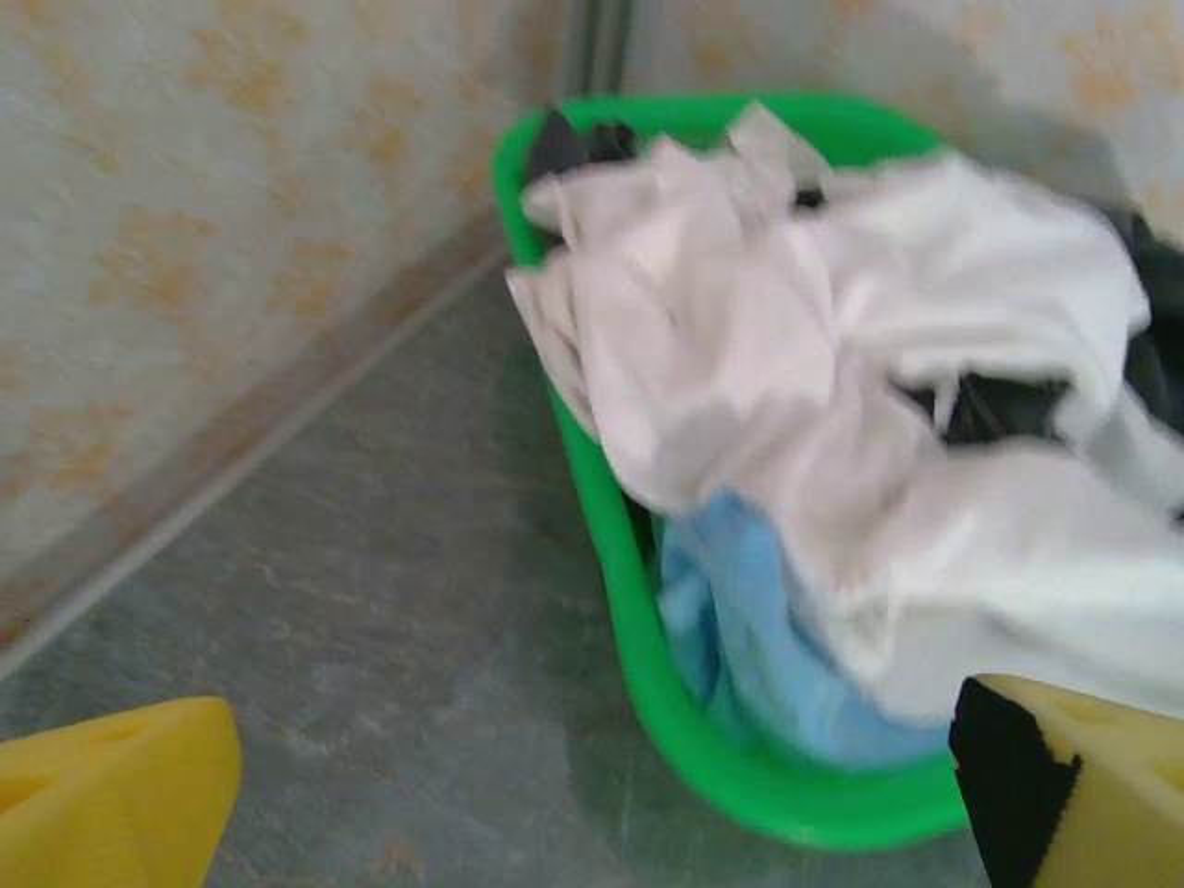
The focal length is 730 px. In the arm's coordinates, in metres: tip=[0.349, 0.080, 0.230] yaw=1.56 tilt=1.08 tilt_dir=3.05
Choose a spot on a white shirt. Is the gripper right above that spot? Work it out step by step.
White shirt: pixel (776, 370)
Spot straight below the gripper: (513, 880)
Error right in the image ≈ 0.074 m
Error up in the image ≈ 0.137 m
Image right, in the arm's axes = (cos(yaw), sin(yaw)) = (cos(1.56), sin(1.56)) = (0.011, 1.000)
Image up, in the arm's axes = (-sin(yaw), cos(yaw)) = (-1.000, 0.011)
Move = error right × image right + error up × image up = 0.074 × (0.011, 1.000) + 0.137 × (-1.000, 0.011) = (-0.136, 0.076) m
Target = tip + move = (0.349, 0.080) + (-0.136, 0.076) = (0.213, 0.156) m
Length of the move = √((-0.136)² + 0.076²) = 0.156 m
Lined up (within 0.02 m)? 0.156 ≥ 0.02, so no
